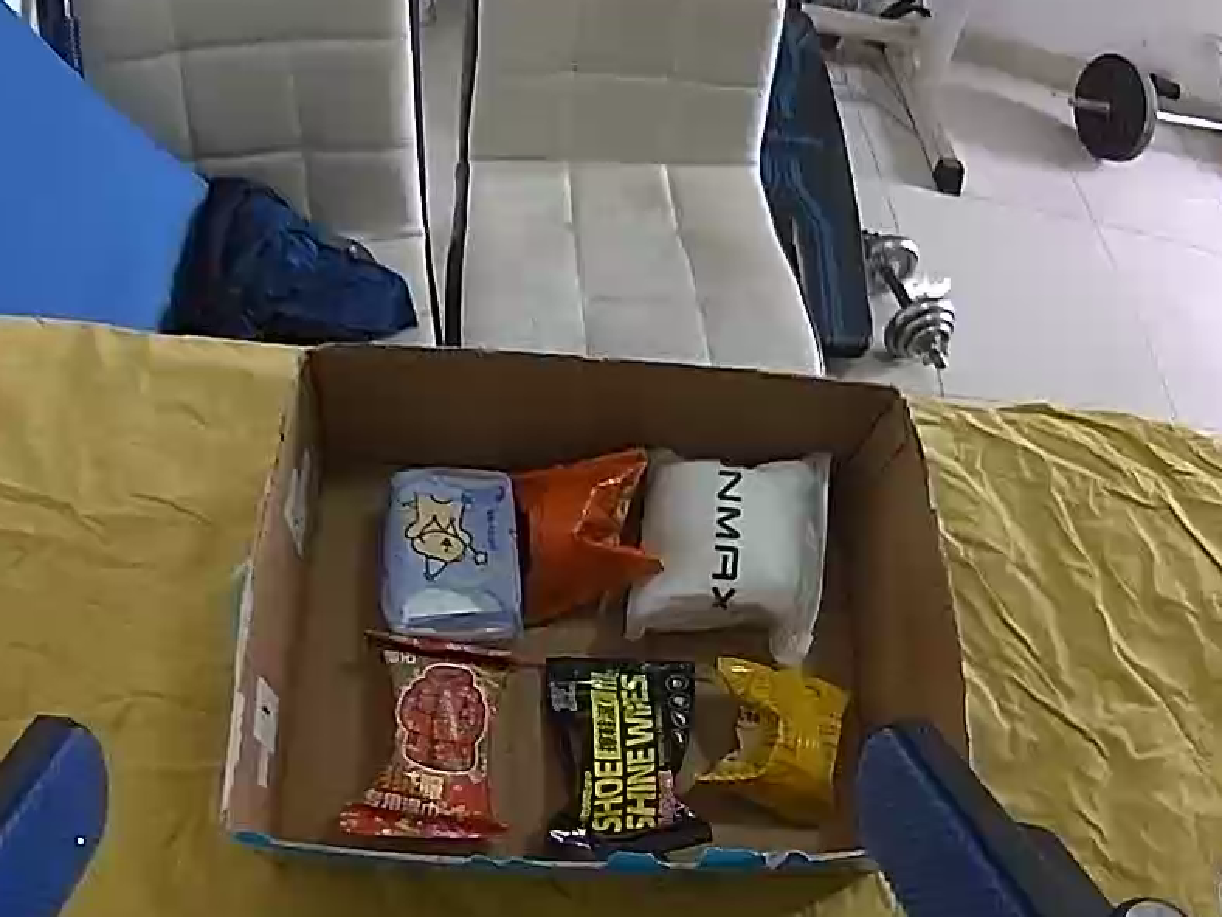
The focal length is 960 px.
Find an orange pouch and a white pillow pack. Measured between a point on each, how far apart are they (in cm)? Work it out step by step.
Orange pouch: at (577, 529), depth: about 47.2 cm
White pillow pack: at (732, 556), depth: about 46.2 cm
Difference across the image: about 7.9 cm
Depth difference = 47.2 - 46.2 = 1.0 cm
Total distance = sqrt(difference across the image^2 + depth difference^2) = sqrt(7.9^2 + 1.0^2) = 8.0 cm
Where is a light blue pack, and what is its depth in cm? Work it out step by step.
Pixel: (453, 553)
Opposite edges: (380, 557), (520, 557)
Size in pixels = 520 - 380 = 140 px
True size: about 7.1 cm
Depth = focal length * true size / size in pixels = 960 * 7.1 / 140 = 48.7 cm
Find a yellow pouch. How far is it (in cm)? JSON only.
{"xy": [783, 739], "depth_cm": 42.1}
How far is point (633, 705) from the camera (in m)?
0.47
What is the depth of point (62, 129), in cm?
74.7
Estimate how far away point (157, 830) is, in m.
0.43
